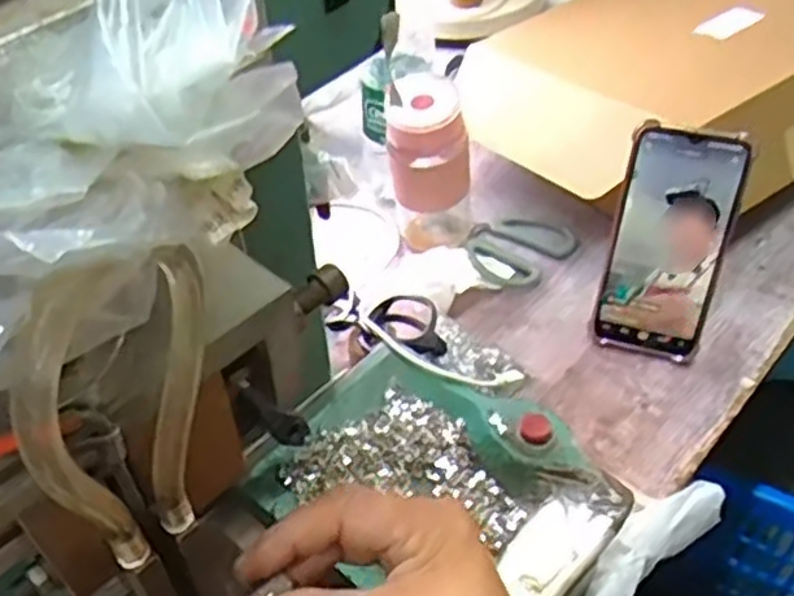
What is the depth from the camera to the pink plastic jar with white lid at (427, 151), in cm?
64.2
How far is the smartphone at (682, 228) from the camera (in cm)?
58.2
